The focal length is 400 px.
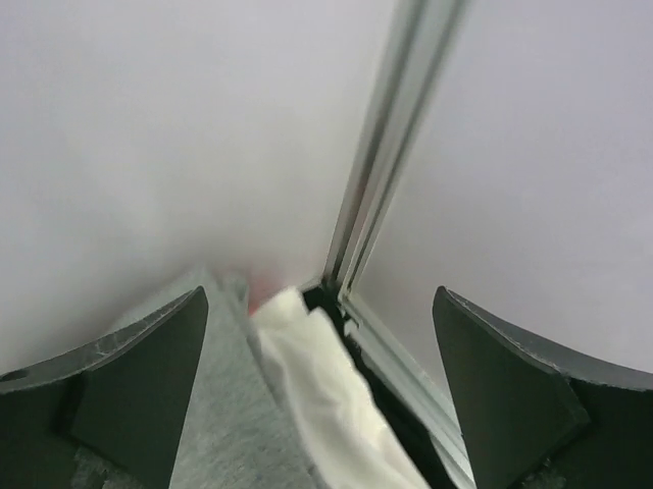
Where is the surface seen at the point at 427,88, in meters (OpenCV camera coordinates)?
(0.067, -0.104, 0.261)

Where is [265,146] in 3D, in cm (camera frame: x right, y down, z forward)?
(-3.6, -6.1, 24.6)

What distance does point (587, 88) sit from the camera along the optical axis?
19.3 cm

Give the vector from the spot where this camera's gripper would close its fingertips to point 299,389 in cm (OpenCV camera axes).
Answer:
(-1.3, 6.4, 8.4)

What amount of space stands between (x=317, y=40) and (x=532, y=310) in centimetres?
22.3

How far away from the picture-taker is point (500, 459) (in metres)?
0.10

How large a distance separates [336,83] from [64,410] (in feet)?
0.74

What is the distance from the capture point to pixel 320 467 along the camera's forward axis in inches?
8.17

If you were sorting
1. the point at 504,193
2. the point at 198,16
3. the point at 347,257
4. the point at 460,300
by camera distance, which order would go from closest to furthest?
the point at 460,300, the point at 198,16, the point at 504,193, the point at 347,257

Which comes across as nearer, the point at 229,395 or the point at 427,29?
the point at 229,395

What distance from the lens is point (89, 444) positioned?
2.97 inches

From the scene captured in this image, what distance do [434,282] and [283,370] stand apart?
167mm

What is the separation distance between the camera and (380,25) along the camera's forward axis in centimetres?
23.5

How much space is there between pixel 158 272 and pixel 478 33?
24.5 centimetres

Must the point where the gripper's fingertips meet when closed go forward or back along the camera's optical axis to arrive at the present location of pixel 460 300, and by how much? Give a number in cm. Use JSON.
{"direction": "back", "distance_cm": 2.0}

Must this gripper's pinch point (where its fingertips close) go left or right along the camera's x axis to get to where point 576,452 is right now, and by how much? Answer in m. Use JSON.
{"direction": "right", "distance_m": 0.044}

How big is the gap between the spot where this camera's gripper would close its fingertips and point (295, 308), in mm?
122

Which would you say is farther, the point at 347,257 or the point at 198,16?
the point at 347,257

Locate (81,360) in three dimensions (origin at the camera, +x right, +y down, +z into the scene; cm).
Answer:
(-5.3, 2.5, 8.6)

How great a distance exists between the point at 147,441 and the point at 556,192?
0.764ft

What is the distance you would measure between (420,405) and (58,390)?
14.59 inches

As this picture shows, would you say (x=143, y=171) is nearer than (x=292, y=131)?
Yes

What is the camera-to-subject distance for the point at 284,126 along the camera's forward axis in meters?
0.24

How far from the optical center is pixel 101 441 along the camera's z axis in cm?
7.9

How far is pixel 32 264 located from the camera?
0.20 metres

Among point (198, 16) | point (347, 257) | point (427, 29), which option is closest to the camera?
point (198, 16)

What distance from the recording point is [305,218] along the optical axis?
13.45 inches
